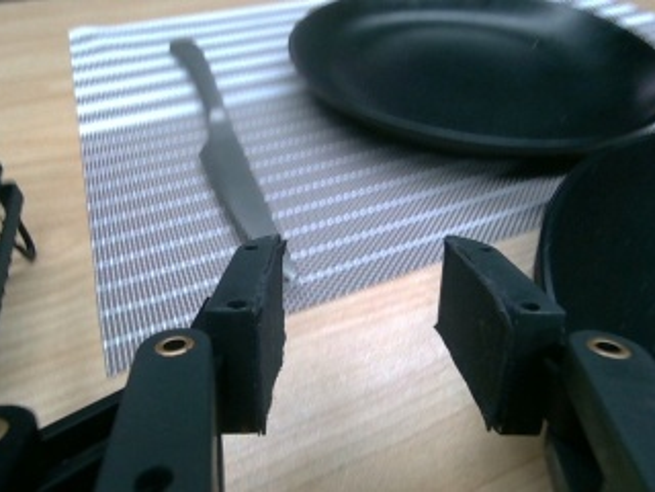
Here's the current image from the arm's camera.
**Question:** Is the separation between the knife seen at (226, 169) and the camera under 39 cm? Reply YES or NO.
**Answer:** YES

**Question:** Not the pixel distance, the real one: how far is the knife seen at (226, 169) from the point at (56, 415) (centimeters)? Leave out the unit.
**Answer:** 11.9

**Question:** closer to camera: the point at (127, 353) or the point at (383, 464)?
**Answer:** point at (383, 464)

